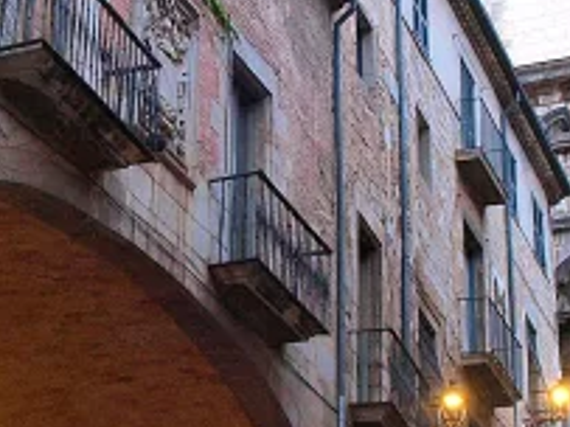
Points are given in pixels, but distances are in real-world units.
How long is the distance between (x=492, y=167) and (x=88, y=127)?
44.8 ft

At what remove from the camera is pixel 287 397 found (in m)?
18.0

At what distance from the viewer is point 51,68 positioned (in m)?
13.3

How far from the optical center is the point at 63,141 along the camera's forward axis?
14.0 m

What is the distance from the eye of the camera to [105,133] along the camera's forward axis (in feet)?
46.0

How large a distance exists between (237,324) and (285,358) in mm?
1171

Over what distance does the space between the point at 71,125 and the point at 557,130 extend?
21.4 meters

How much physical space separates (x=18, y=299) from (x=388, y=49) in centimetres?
808

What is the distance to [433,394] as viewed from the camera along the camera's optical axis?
894 inches

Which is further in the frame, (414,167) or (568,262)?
(568,262)

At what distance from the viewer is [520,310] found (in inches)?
1123

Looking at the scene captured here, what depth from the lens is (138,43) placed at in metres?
14.4

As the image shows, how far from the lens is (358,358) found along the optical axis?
66.4 ft

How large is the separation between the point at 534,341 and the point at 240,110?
40.3 ft

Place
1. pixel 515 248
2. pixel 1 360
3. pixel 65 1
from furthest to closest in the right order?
1. pixel 515 248
2. pixel 1 360
3. pixel 65 1

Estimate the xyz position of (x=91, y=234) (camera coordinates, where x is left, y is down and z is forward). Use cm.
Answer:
(136, 15, 1472)

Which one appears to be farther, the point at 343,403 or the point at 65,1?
the point at 343,403

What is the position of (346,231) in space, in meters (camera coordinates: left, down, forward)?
(-0.59, 0.17, 20.23)

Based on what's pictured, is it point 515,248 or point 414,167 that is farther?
point 515,248

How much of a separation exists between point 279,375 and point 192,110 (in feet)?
8.45

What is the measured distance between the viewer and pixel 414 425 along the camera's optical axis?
67.1ft

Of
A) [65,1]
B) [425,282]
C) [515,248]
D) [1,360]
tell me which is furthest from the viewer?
[515,248]

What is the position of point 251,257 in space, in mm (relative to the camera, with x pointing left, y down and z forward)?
(277, 355, 17128)
